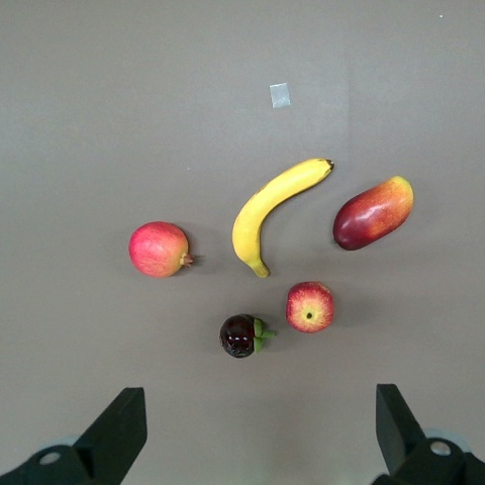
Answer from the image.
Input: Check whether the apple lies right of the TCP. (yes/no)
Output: Yes.
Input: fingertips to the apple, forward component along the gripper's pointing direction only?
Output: 36.0 centimeters.
